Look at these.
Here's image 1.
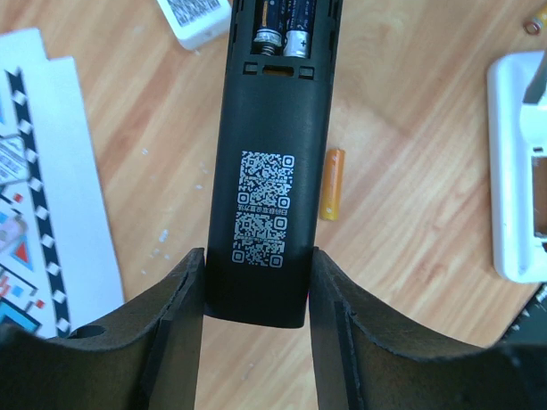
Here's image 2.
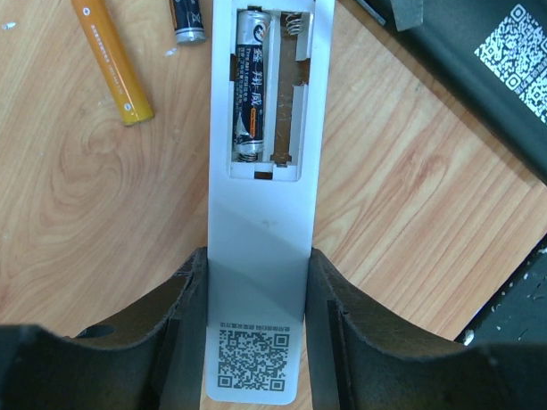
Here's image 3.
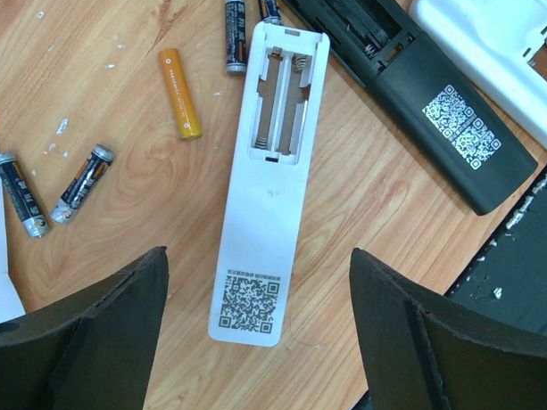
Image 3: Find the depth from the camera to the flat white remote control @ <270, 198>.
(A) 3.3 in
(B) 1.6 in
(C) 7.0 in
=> C
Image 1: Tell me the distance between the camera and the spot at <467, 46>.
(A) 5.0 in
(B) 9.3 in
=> B
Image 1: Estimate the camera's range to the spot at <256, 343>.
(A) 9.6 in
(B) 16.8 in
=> A
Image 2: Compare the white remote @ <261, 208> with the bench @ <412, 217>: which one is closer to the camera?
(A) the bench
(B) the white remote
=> B
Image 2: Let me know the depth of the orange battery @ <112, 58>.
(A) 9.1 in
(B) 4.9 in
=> B
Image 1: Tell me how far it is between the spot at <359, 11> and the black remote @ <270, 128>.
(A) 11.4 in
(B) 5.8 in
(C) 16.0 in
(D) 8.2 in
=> B
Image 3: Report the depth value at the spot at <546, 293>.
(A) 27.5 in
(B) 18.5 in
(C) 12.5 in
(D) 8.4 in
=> D
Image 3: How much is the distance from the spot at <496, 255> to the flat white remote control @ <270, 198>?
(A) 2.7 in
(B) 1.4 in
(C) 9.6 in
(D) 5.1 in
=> D
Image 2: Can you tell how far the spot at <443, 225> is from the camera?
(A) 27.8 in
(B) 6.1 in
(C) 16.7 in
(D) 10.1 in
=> B
